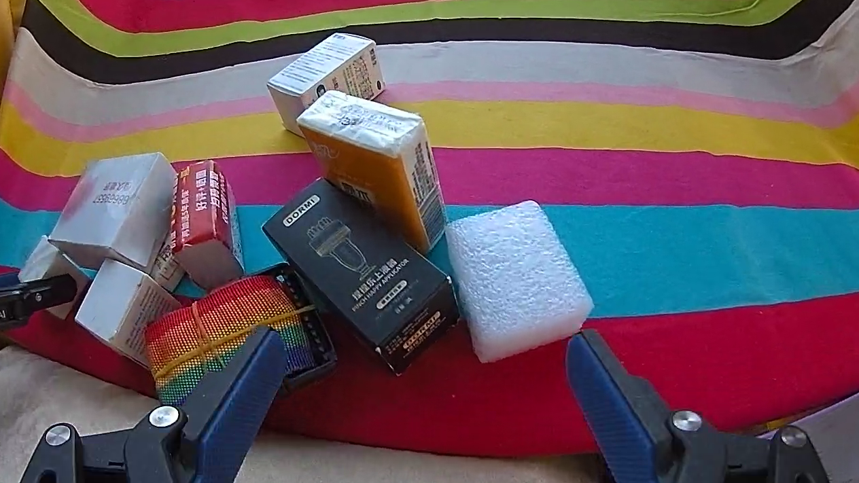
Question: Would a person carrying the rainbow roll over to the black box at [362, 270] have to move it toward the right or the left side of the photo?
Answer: Right

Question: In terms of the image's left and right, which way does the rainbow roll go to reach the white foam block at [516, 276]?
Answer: Right

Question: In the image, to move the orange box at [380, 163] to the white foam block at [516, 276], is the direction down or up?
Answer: Down

